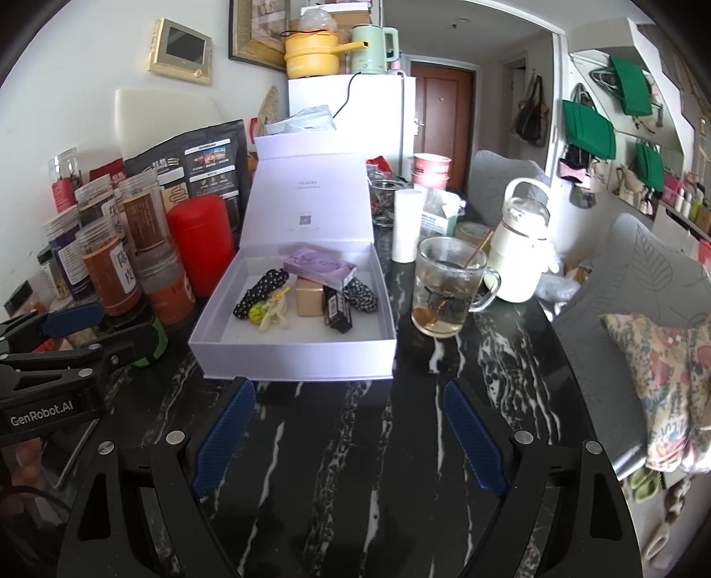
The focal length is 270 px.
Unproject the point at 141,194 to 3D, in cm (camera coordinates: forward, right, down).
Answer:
(24.9, -26.2, -13.7)

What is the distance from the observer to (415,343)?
33.4cm

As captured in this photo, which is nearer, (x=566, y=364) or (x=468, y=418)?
(x=468, y=418)

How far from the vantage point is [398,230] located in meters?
0.46

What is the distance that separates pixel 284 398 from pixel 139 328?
183 millimetres

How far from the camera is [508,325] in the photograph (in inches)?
14.00

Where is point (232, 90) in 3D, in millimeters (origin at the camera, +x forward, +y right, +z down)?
(608, -368, -667)

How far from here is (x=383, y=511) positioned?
0.587 ft

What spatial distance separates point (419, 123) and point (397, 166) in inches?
115.44

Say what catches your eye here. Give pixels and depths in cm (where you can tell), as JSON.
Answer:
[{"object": "black marble table", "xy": [338, 480], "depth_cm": 20.3}, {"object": "glass mug", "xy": [445, 289]}, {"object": "white jug", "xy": [522, 249], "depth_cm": 33.6}, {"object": "white box", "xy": [293, 356], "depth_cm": 26.5}]

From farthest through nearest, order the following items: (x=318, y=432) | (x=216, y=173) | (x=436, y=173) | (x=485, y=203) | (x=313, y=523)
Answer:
(x=485, y=203)
(x=436, y=173)
(x=216, y=173)
(x=318, y=432)
(x=313, y=523)

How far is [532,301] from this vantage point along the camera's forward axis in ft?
1.31

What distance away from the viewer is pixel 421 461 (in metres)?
0.21

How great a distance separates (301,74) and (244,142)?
0.72 metres

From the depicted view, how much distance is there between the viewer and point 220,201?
36.5cm

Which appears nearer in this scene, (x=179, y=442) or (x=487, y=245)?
(x=179, y=442)

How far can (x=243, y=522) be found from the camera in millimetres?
164

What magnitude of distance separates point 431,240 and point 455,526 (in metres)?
0.31
